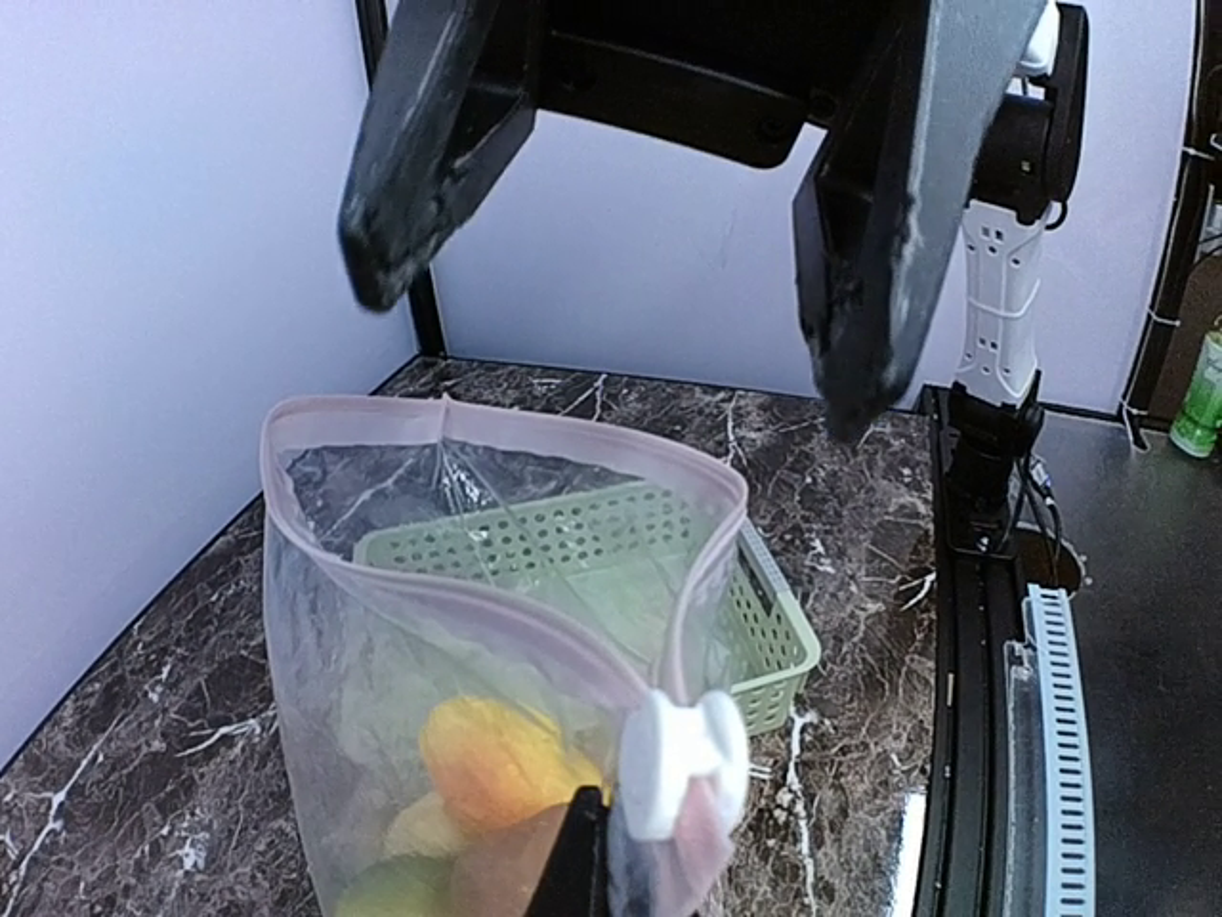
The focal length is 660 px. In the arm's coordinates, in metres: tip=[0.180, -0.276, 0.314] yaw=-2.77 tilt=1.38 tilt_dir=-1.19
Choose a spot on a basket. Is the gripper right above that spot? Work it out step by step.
Basket: pixel (766, 619)
Spot straight below the gripper: below the image
Offset right in the image ≈ 0.094 m
Offset up in the image ≈ 0.249 m
Image right, in the arm's axes = (cos(yaw), sin(yaw)) = (cos(-2.77), sin(-2.77)) = (-0.932, -0.363)
Image up, in the arm's axes = (-sin(yaw), cos(yaw)) = (0.363, -0.932)
Move = offset right · image right + offset up · image up = 0.094 · (-0.932, -0.363) + 0.249 · (0.363, -0.932) = (0.003, -0.266) m
Target = tip + move = (0.180, -0.276) + (0.003, -0.266) = (0.183, -0.542) m
Distance to move = √(0.003² + (-0.266)²) = 0.266 m
Lined up (within 0.02 m)? 0.266 ≥ 0.02, so no
